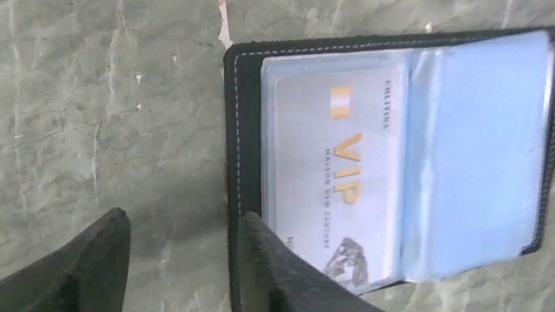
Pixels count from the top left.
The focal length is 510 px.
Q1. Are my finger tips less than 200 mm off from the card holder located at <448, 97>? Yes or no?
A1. yes

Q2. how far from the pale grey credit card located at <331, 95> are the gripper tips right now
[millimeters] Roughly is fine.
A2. around 71 mm

